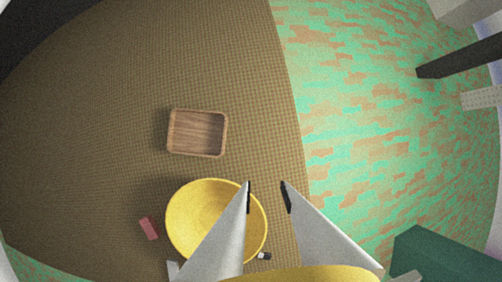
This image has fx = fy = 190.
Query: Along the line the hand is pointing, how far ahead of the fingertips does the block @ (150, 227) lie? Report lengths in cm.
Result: about 15 centimeters
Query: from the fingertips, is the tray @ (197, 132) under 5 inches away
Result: no
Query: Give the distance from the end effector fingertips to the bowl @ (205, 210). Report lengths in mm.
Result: about 261 millimeters
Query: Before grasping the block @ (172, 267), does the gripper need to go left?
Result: yes
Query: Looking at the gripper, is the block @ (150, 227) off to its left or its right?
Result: left
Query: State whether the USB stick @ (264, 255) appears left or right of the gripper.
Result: right
